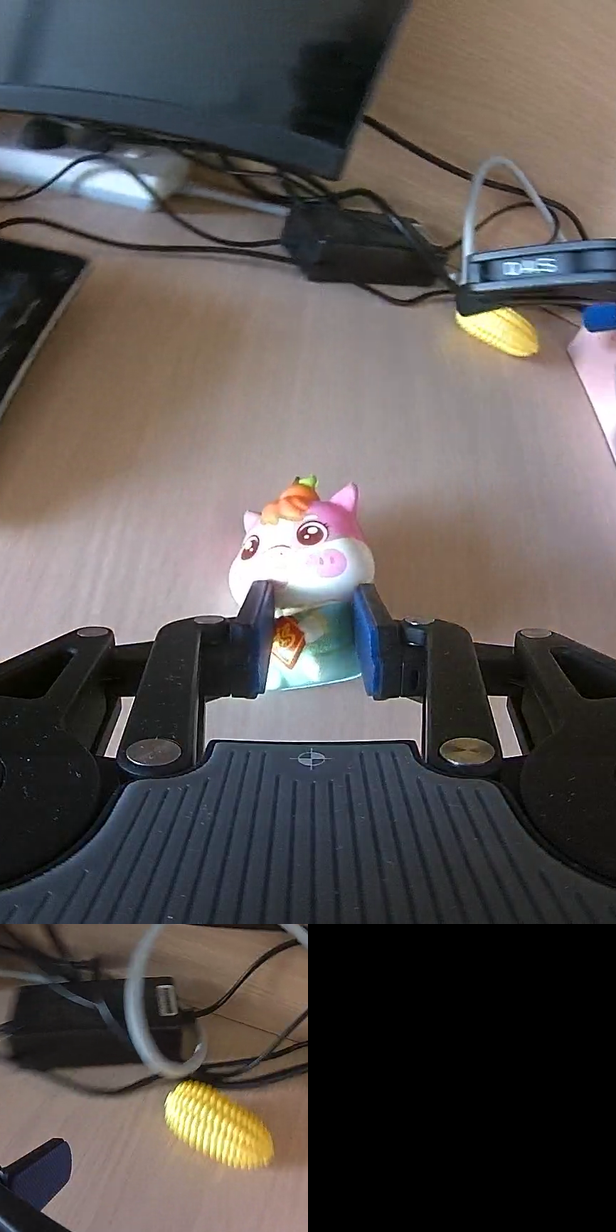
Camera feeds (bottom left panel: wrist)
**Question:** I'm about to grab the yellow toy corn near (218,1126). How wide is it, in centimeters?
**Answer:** around 3.3cm

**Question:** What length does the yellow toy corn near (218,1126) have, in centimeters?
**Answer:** around 6.7cm

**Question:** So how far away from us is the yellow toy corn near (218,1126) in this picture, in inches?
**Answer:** around 8.1in

